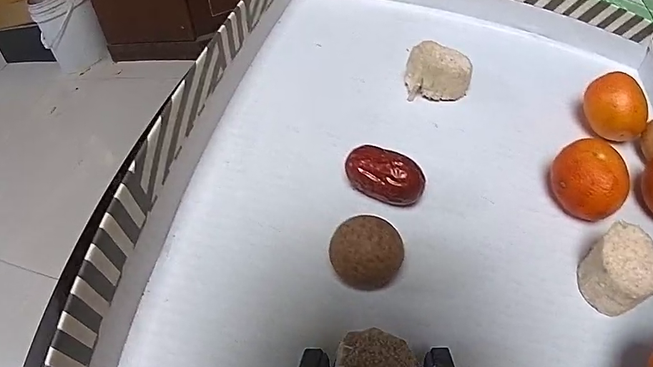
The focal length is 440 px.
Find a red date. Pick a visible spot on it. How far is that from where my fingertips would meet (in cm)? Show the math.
Where the fingertips would meet: pixel (374, 363), depth ≈ 13.1 cm
Red date: pixel (390, 177), depth ≈ 14.9 cm
Ahead = object depth − fingertip depth = 14.9 − 13.1 = 1.8 cm
Right of the fingertips ≈ 0.5 cm
Down from the fingertips ≈ -5.9 cm
Straight-line distance = √(ahead² + right² + down²) = √(1.8² + 0.5² + (-5.9)²) = 6.2 cm
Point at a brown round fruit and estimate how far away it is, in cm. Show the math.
Location: (366, 248)
Edges: (334, 231), (396, 272)
Size in the image = √((396 − 334)² + (272 − 231)²) = 74 px
Actual size ≈ 2.3 cm
Depth = focal length × actual size / size in the image = 440 × 2.3 / 74 = 13.7 cm
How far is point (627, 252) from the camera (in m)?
0.136
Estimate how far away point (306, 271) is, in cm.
14.4
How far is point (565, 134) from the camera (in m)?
0.187
